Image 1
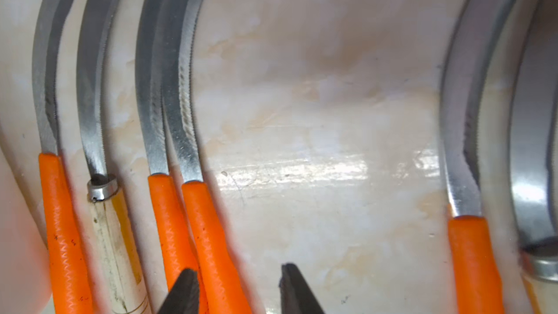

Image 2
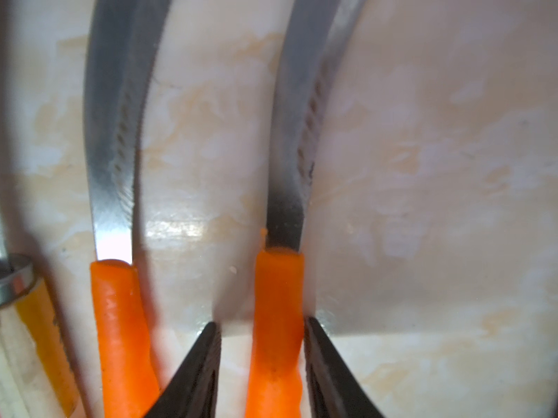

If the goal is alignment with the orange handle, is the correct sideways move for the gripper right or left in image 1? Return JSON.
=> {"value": "left"}
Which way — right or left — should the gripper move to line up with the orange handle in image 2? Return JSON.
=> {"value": "left"}
